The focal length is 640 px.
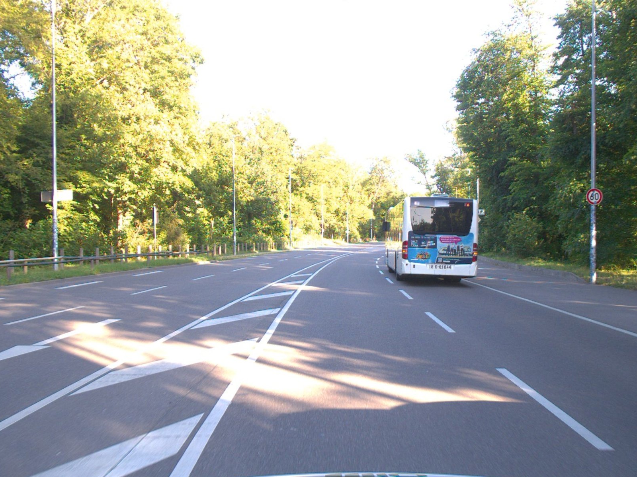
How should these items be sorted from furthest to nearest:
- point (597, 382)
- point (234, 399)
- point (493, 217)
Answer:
point (493, 217) > point (597, 382) > point (234, 399)

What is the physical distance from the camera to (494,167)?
46008 millimetres

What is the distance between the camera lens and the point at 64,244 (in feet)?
107

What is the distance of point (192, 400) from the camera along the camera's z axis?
6257 mm

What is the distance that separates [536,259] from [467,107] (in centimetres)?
1524

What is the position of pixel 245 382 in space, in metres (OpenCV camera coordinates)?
(-0.79, 1.50, 7.03)

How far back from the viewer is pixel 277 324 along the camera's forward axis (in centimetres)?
1188

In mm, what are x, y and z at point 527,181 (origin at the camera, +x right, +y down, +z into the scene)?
(14688, -3788, 44667)

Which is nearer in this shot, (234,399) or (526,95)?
(234,399)

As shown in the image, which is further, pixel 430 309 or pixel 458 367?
pixel 430 309

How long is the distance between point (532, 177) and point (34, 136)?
1171 inches

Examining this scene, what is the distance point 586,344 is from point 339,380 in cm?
474

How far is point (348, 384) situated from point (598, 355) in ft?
13.4

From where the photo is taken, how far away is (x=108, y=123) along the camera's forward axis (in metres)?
32.3

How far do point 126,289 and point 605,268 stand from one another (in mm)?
22510

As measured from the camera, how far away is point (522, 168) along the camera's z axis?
41.1 meters

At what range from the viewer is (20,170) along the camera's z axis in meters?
26.5

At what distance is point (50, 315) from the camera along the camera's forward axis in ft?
43.7

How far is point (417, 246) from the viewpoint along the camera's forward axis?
811 inches

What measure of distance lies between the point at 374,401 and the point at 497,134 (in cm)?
4245

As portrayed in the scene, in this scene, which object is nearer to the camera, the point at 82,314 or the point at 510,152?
the point at 82,314

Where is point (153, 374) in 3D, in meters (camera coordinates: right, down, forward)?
(-1.90, 1.50, 7.50)

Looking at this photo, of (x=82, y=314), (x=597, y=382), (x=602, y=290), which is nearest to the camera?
(x=597, y=382)
